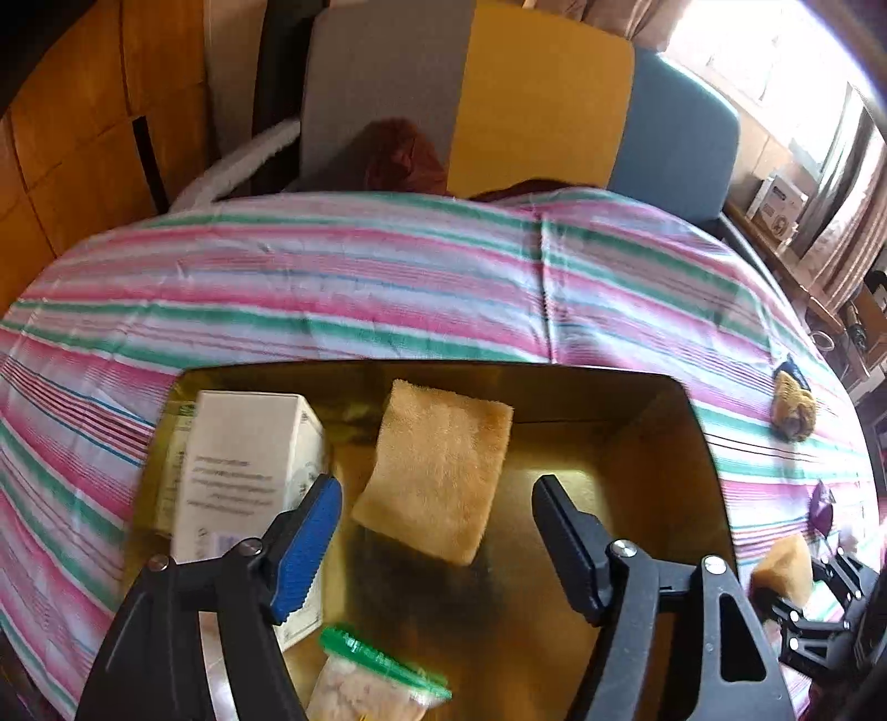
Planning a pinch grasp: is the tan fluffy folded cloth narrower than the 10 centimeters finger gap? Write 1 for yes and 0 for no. 1
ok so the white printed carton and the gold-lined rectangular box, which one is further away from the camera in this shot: gold-lined rectangular box
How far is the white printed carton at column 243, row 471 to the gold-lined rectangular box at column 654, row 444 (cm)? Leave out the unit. 21
